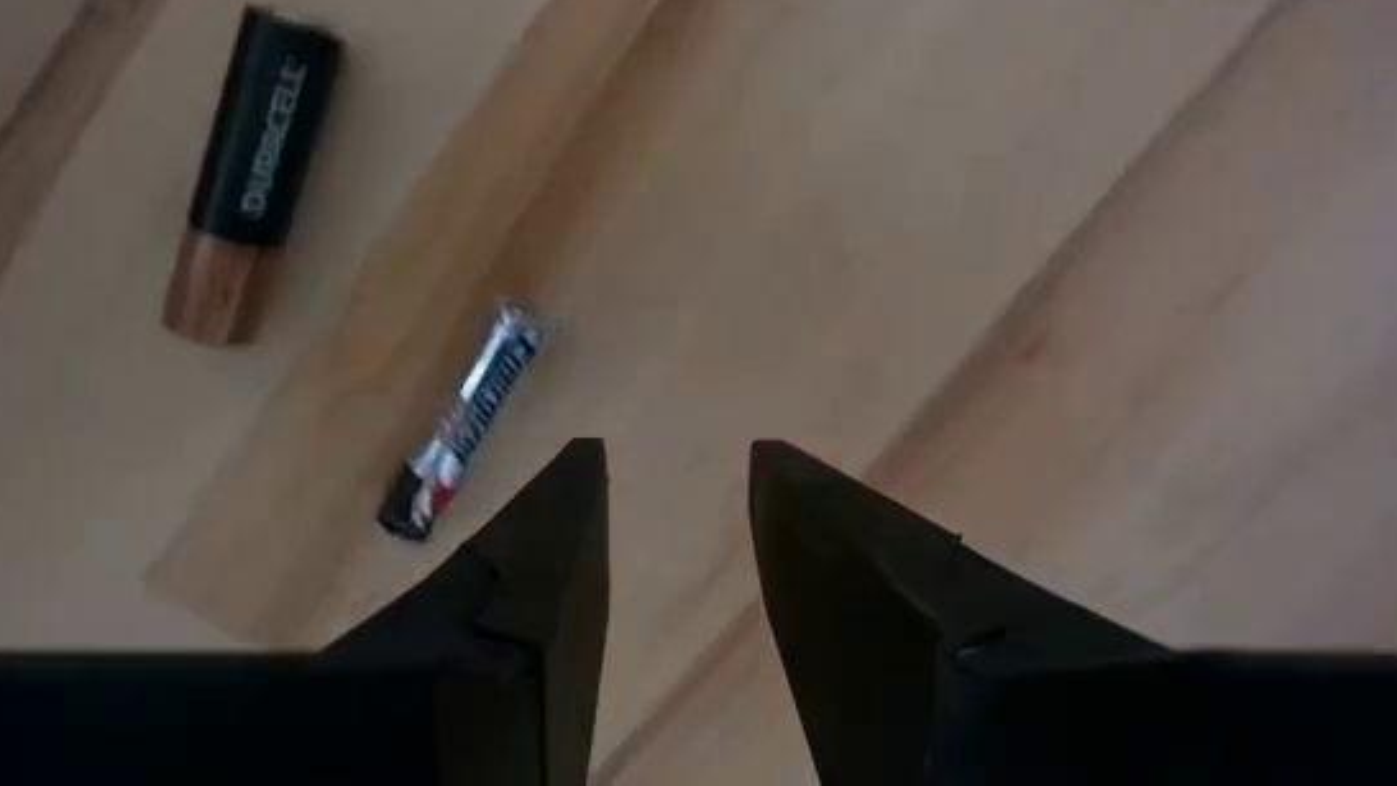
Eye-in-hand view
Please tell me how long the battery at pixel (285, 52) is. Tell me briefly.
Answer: close to 4.9 centimeters
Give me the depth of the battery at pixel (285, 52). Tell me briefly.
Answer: The depth is 11.2 centimeters.
